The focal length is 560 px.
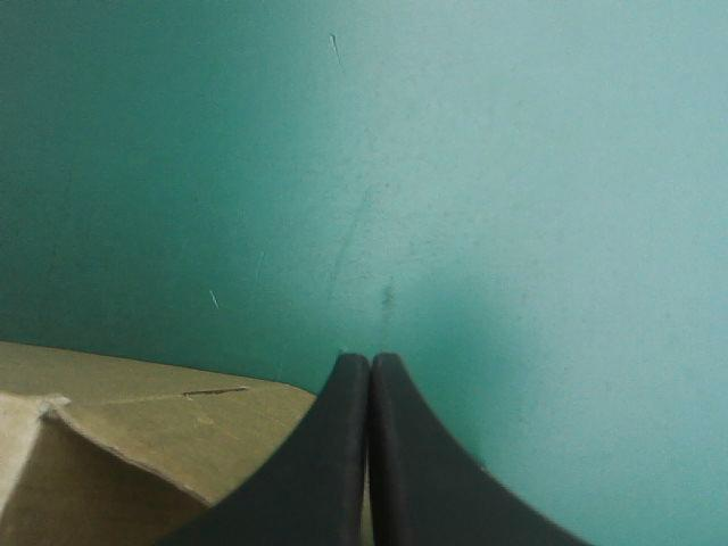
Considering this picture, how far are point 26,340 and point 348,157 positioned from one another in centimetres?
20.9

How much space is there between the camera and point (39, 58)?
337mm

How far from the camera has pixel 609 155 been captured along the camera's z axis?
10.97 inches

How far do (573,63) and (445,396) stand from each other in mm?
179

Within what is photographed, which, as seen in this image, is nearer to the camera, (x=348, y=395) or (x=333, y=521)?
(x=333, y=521)

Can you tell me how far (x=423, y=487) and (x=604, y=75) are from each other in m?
0.265

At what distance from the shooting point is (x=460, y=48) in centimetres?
29.6

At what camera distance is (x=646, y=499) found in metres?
0.262

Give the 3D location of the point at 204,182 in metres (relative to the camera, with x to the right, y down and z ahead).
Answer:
(-0.088, -0.036, 0.312)

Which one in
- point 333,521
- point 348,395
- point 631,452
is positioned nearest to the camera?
point 333,521

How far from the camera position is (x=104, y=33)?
332 millimetres

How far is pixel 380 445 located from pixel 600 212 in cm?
22.3

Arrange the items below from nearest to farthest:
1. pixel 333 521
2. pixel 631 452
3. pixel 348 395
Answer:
pixel 333 521
pixel 348 395
pixel 631 452

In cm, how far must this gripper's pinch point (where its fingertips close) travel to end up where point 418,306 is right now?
16.6

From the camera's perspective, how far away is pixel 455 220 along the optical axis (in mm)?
288

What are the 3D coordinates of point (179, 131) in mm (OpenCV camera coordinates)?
(-103, -65, 318)

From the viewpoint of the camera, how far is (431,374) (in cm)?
28.2

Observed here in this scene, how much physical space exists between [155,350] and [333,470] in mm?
257

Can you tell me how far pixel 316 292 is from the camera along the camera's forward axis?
296 millimetres

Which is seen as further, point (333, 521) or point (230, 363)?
point (230, 363)

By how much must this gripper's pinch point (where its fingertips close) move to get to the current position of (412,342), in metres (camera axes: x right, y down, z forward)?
(0.024, 0.017, 0.163)

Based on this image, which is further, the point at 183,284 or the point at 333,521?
the point at 183,284

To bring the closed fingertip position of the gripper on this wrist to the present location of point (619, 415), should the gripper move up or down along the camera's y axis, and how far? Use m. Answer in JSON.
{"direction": "down", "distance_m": 0.048}

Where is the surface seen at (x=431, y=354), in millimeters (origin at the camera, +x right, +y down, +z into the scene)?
(35, 54, 283)

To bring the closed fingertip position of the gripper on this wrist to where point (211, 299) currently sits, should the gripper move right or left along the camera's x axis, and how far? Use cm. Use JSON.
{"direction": "left", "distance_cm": 8.4}

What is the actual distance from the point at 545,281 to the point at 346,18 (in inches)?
6.90

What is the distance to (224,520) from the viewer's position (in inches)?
2.48
